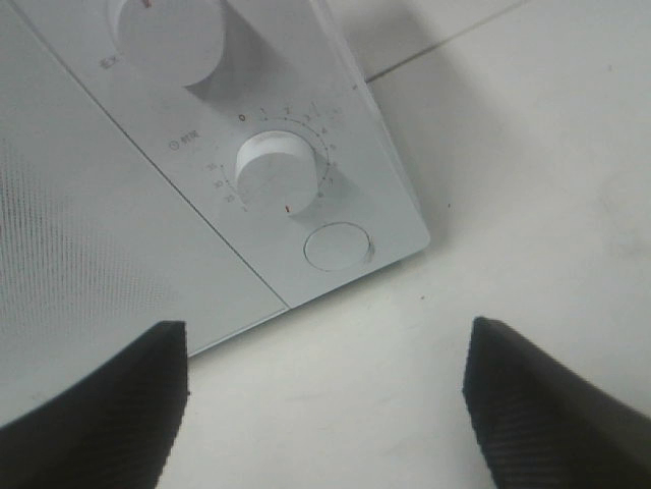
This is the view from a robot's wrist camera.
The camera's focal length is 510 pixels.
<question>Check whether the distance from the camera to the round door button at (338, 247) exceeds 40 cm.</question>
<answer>No.</answer>
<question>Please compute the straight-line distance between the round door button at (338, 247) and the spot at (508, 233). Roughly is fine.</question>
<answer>10 cm.</answer>
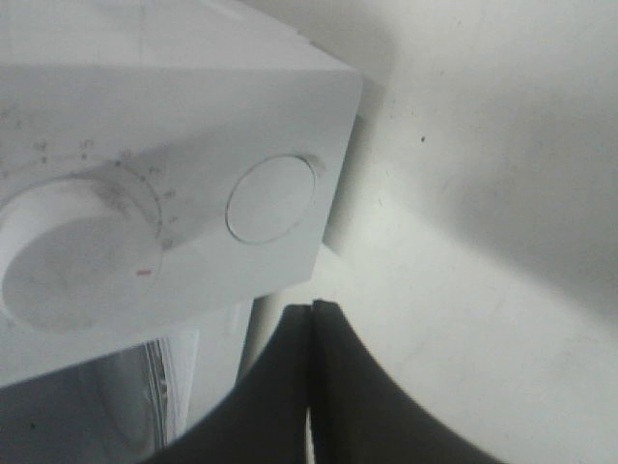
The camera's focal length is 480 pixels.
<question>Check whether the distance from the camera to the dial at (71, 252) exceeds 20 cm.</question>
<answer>No.</answer>
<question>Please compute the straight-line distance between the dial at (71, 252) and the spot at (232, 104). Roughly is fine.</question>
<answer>6 cm.</answer>
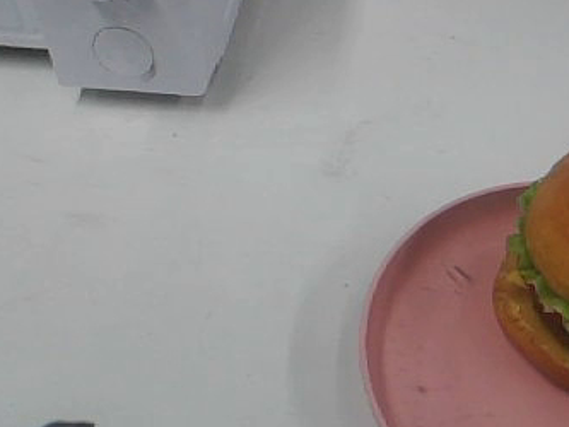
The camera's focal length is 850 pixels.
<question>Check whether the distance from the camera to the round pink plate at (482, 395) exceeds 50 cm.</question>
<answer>No.</answer>
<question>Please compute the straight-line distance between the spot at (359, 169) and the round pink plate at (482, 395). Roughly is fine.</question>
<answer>17 cm.</answer>
